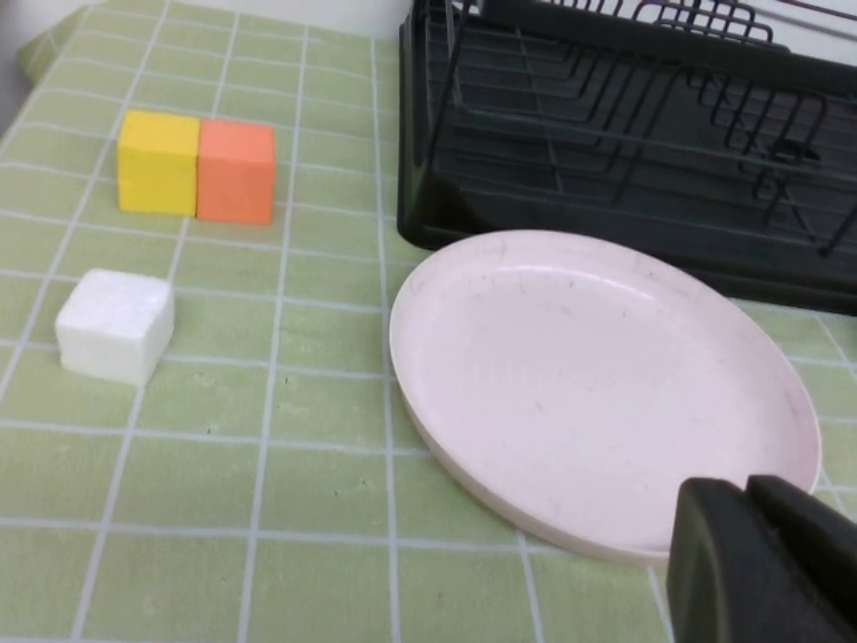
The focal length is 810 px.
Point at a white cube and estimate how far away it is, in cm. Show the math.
Location: (114, 326)
Edge pixels: (58, 313), (170, 337)
Apparent span = sqrt((170 - 58)^2 + (337 - 313)^2) = 115 px
True span: about 4.3 cm
Distance = focal length * true span / apparent span = 810 * 4.3 / 115 = 30.3 cm
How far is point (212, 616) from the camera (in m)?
0.26
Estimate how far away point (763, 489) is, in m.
0.10
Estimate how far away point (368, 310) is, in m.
0.39
